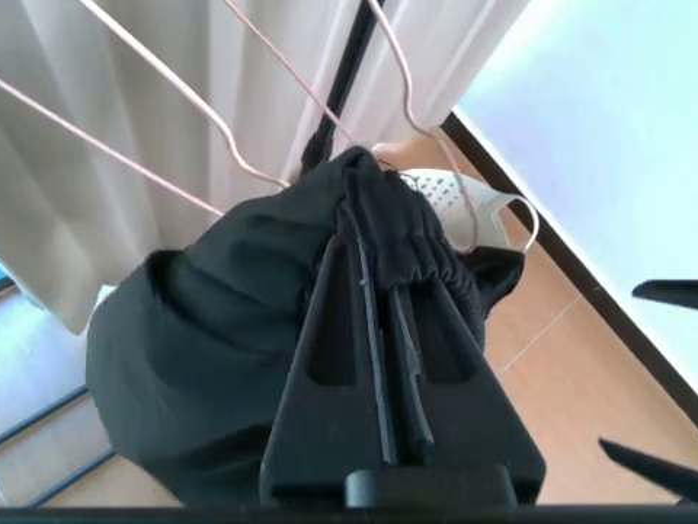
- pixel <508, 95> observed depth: 5.0 ft.
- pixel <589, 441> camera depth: 4.8 ft.
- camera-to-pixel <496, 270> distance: 4.0 ft.
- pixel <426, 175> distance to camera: 4.3 ft.
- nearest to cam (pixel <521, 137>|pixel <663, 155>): Pixel <663, 155>.
